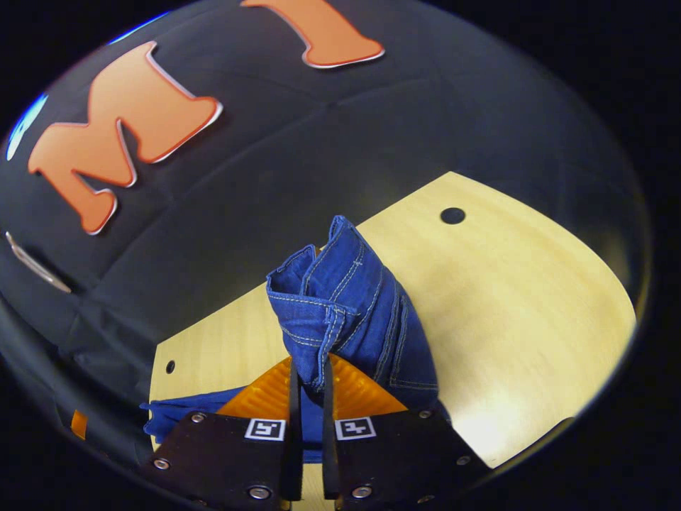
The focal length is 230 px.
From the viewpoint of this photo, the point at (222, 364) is 15.6 in away.
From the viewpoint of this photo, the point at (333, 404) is 3.3 in away.
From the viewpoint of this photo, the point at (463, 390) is 8.0 in away.
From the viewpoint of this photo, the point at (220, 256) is 16.6 in away.
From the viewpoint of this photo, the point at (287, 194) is 15.4 in away.
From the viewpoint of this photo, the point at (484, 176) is 20.4 in away.
